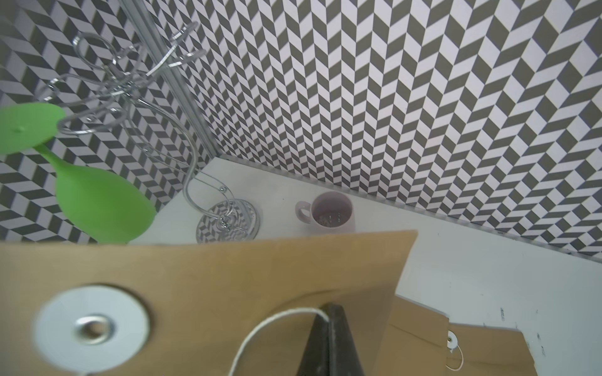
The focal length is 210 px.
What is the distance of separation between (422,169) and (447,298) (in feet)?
0.776

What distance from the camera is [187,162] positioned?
2.148 ft

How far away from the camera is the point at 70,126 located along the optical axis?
405mm

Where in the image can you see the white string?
(277, 317)

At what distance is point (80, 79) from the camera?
1.362ft

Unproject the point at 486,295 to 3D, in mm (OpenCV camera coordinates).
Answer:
(317, 172, 389)

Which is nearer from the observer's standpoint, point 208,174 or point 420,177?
point 420,177

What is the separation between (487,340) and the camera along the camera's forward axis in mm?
344

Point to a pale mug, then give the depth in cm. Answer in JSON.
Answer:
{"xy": [332, 211], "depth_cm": 47.9}

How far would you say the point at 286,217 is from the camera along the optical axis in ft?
1.744

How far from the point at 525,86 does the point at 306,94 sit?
13.50 inches

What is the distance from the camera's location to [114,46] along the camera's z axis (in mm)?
447

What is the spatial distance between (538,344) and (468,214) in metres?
0.226

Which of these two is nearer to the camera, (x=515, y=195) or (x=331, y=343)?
(x=331, y=343)

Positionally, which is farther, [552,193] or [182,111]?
[182,111]

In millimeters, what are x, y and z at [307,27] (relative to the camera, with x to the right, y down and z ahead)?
(-14, -264, 349)

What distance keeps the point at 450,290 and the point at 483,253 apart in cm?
11.5

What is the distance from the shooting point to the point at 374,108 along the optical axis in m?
0.394

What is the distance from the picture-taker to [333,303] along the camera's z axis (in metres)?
0.090
